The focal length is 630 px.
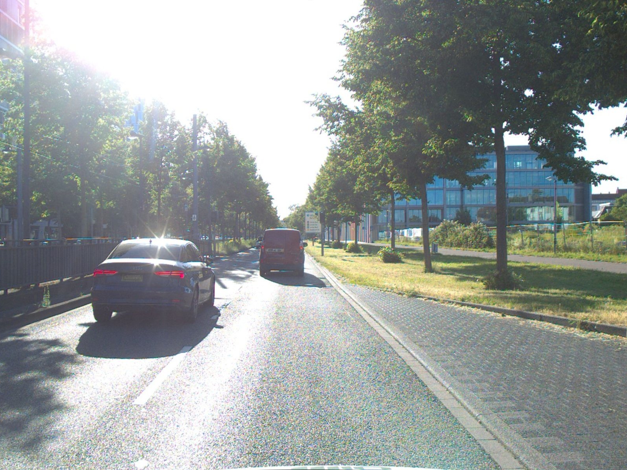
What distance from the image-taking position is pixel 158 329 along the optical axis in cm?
1048

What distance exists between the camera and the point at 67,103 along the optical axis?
16664mm

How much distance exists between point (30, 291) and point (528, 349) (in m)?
9.48

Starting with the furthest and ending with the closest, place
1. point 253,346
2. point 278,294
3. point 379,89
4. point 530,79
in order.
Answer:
point 379,89 > point 278,294 > point 530,79 > point 253,346

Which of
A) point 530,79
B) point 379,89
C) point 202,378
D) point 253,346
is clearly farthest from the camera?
point 379,89

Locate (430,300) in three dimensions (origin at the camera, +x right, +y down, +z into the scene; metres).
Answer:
(2.72, 1.44, 14.73)

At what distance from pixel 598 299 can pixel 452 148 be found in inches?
242

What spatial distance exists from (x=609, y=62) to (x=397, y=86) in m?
8.95

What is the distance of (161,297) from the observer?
9.66 metres

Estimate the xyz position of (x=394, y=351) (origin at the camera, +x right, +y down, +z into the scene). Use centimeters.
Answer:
(110, 152, 869)

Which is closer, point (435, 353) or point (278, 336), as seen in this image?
point (435, 353)

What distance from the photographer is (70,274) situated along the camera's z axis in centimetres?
1473

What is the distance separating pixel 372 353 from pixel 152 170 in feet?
66.9

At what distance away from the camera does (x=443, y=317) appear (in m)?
11.6

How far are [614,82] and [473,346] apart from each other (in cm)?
432

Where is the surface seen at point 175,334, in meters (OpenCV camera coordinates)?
(-2.18, 1.49, 10.00)

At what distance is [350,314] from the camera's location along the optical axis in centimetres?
1296

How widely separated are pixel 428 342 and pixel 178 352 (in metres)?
3.50

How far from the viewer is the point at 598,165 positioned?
1810cm

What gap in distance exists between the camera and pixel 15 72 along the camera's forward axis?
1656 cm

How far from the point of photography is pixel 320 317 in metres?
12.5

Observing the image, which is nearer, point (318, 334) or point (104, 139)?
point (318, 334)

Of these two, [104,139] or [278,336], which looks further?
[104,139]
